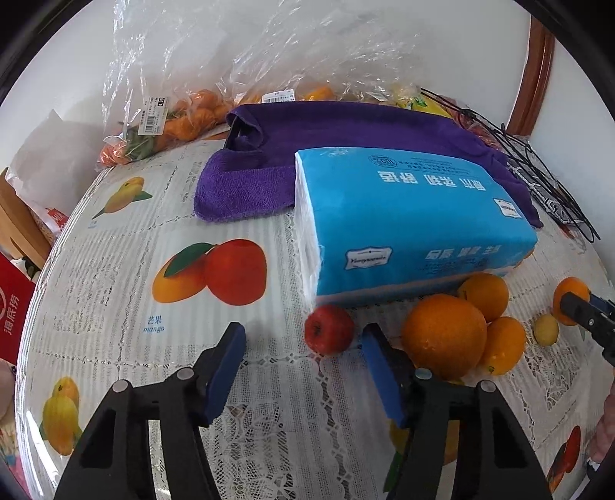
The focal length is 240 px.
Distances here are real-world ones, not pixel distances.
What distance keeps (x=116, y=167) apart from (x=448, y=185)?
427 millimetres

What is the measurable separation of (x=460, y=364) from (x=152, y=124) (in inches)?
14.88

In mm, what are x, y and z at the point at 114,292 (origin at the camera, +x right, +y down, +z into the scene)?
(-144, 19, 136)

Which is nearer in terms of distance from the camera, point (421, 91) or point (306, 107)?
point (306, 107)

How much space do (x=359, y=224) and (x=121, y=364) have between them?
159mm

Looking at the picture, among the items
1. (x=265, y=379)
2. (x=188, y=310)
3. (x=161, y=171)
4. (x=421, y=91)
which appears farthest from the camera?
(x=421, y=91)

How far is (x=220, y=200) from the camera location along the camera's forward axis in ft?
0.536

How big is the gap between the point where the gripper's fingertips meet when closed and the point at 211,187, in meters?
0.119

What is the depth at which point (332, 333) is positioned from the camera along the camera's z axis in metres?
0.108

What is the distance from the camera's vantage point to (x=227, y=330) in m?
0.107

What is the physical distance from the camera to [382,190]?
103 millimetres

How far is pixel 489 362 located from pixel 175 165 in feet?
1.127

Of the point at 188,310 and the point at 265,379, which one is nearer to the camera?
the point at 265,379

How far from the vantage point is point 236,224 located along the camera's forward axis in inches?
6.85

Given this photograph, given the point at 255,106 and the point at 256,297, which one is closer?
the point at 256,297

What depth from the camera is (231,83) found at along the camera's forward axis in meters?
0.275

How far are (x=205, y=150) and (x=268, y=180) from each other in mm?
164

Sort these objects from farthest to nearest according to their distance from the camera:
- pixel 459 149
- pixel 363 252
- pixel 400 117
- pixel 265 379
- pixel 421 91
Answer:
pixel 421 91, pixel 400 117, pixel 459 149, pixel 265 379, pixel 363 252

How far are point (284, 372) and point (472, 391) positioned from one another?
0.089 metres

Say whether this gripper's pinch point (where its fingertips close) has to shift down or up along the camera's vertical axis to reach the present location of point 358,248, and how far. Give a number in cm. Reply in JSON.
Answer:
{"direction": "up", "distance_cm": 4.2}

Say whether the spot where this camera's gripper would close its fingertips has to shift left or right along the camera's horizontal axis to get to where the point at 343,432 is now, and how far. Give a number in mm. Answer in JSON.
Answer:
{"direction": "right", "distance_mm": 19}

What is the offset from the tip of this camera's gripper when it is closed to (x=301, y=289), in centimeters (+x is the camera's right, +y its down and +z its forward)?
(-0.2, -2.1, 1.1)

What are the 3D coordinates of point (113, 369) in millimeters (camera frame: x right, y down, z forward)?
(-122, 66, 103)

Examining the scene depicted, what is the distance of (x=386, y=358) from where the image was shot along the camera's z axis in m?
0.083

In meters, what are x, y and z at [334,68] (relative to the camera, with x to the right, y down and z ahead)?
(0.045, -0.307, 0.270)

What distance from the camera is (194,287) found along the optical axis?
0.141 m

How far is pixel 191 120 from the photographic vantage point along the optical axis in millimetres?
271
